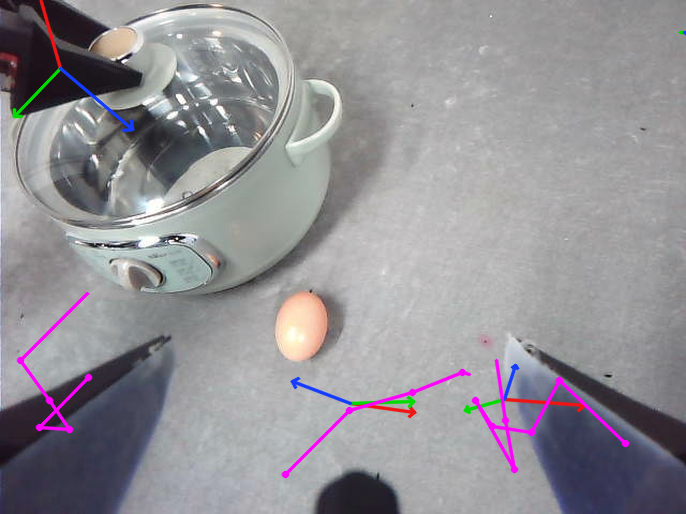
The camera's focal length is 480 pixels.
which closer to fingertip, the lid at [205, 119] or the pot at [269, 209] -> the pot
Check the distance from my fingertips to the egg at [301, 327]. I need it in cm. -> 25.6 cm
